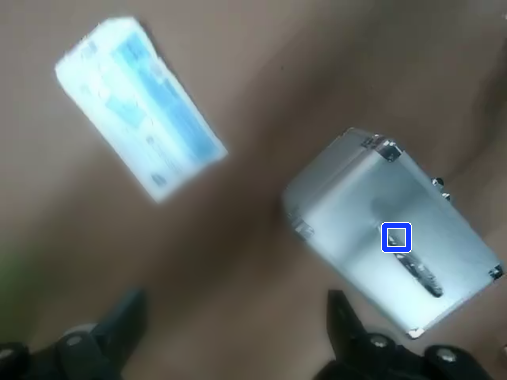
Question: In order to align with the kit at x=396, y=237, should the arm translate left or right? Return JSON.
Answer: {"estimate": "right"}

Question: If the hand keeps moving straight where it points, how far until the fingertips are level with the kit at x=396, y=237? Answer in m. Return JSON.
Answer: {"estimate_m": 0.216}

